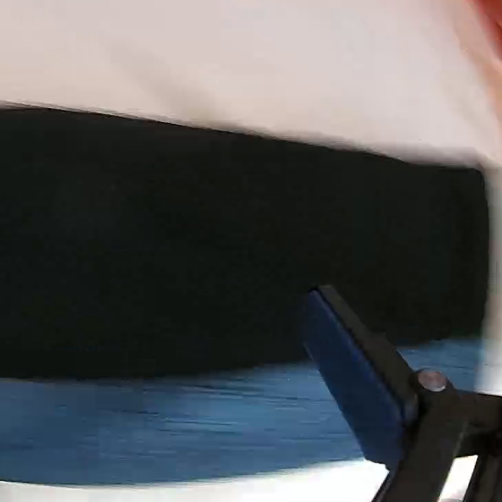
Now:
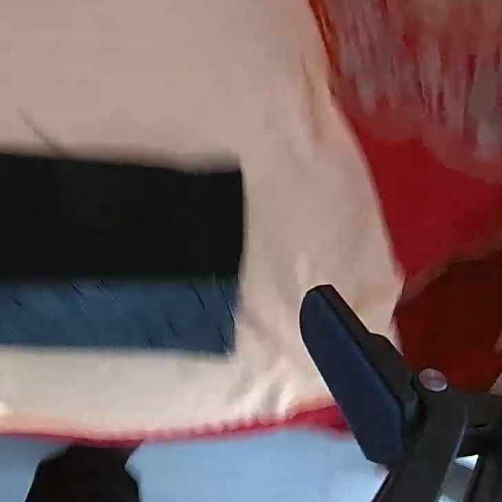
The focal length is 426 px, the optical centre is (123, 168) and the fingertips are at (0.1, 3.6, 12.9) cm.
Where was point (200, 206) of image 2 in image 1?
[424, 214]
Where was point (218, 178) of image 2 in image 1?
[451, 175]
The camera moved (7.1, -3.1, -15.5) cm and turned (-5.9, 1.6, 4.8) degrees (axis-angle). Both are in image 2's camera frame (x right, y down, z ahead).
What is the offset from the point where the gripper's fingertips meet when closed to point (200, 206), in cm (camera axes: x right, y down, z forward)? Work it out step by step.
Match in image 1: (424, 214)
Lens distortion: too large to triangulate
Depth: about 32.0 cm
Right of the camera = (x - centre x) * depth / focal length = (200 - 123) * 32.0 / 426 = 5.8 cm
Down from the camera = (y - centre y) * depth / focal length = (206 - 168) * 32.0 / 426 = 2.9 cm
Offset = (right, down, depth) - fingertips = (5.8, 2.9, 32.0) - (0.1, 3.6, 12.9) = (5.7, -0.7, 19.1) cm
Is that point where the fingertips would close? no
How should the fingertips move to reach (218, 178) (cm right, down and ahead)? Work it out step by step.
Match in image 1: (451, 175)
Lens distortion: too large to triangulate
Depth: about 32.6 cm
Right of the camera = (x - centre x) * depth / focal length = (218 - 123) * 32.6 / 426 = 7.3 cm
Down from the camera = (y - centre y) * depth / focal length = (178 - 168) * 32.6 / 426 = 0.8 cm
Offset = (right, down, depth) - fingertips = (7.3, 0.8, 32.6) - (0.1, 3.6, 12.9) = (7.2, -2.8, 19.7) cm
Is that point where the fingertips would close? no
